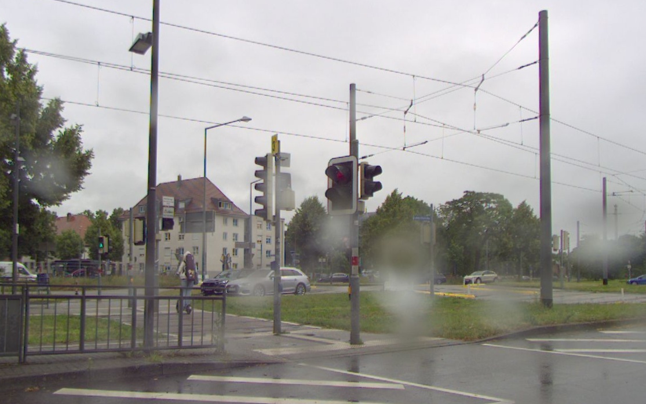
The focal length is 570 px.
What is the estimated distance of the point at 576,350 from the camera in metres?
9.23

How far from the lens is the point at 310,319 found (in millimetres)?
13882

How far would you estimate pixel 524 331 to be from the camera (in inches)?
453

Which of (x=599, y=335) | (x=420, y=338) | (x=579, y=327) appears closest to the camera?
(x=420, y=338)

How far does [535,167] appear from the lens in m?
17.7

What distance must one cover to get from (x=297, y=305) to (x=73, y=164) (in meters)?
16.3

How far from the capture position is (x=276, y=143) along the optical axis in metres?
12.5

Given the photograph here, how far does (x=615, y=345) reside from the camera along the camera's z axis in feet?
32.9

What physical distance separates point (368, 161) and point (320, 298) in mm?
12877

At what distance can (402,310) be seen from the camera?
614 inches

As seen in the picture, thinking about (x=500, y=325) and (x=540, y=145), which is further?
(x=540, y=145)

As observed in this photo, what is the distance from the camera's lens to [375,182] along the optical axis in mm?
10124

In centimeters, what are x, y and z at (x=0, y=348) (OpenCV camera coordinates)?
(-392, 171, 645)

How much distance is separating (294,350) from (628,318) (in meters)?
9.14

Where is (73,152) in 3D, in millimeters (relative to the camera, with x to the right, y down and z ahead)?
(-12636, -2419, 27971)

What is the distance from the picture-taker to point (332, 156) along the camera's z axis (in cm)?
1025

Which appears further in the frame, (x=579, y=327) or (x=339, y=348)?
(x=579, y=327)

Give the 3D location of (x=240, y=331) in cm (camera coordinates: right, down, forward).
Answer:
(-168, 253, 1133)

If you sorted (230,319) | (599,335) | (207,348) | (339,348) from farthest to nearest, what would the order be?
(230,319)
(599,335)
(339,348)
(207,348)

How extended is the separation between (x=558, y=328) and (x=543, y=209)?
20.3 feet

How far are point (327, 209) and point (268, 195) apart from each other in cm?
230

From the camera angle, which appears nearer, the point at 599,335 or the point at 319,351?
the point at 319,351

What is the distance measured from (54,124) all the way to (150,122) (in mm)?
24459
